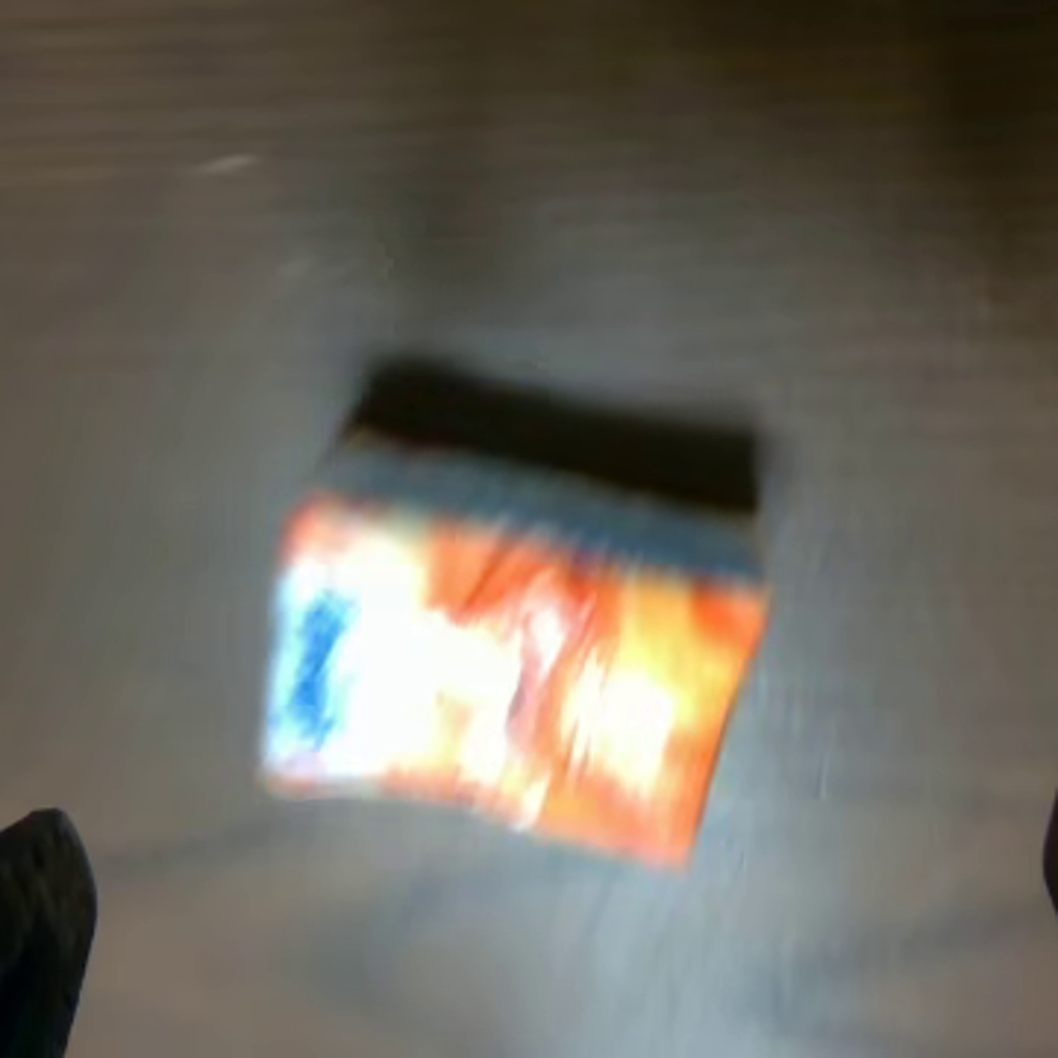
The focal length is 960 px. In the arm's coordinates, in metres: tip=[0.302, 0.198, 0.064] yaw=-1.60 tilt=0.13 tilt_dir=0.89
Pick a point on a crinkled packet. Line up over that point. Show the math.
Crinkled packet: pixel (521, 603)
Where the gripper would land: (571, 682)
Offset right in the image ~ -0.006 m
Offset up in the image ~ 0.011 m
Image right, in the arm's axes = (cos(yaw), sin(yaw)) = (cos(-1.60), sin(-1.60)) = (-0.029, -1.000)
Image up, in the arm's axes = (-sin(yaw), cos(yaw)) = (1.000, -0.029)
Move = offset right * image right + offset up * image up = -0.006 * (-0.029, -1.000) + 0.011 * (1.000, -0.029) = (0.011, 0.006) m
Goal = tip + move = (0.302, 0.198) + (0.011, 0.006) = (0.313, 0.204) m
Distance to move = sqrt(0.011**2 + 0.006**2) = 0.013 m
Lined up to begin with (within 0.02 m)? 0.013 < 0.02, so yes
